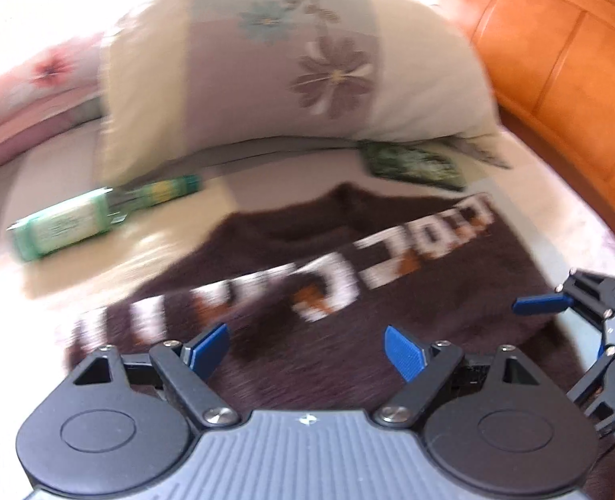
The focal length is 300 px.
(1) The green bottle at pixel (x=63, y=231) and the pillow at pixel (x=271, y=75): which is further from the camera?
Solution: pillow
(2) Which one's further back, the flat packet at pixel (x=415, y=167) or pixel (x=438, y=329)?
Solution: flat packet at pixel (x=415, y=167)
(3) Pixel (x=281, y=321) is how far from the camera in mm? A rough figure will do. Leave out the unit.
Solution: 212
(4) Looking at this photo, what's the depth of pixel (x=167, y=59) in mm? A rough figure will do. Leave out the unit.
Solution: 220
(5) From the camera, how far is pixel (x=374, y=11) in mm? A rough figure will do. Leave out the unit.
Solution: 284
